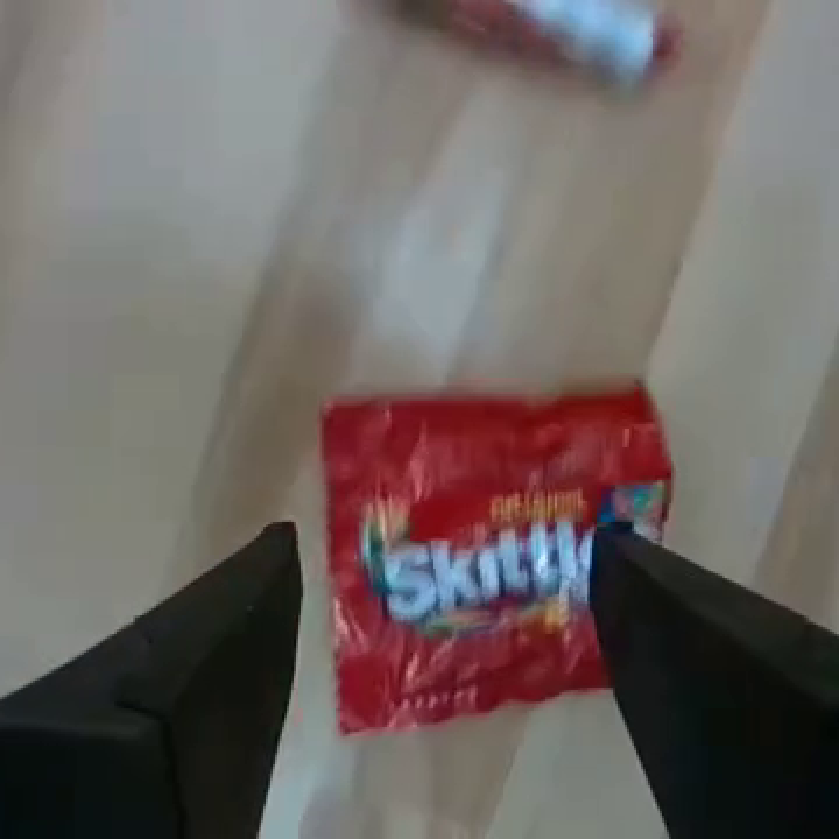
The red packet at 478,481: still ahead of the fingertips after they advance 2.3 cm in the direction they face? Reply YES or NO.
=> YES.
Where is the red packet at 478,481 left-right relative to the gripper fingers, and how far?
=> About 1.0 cm right.
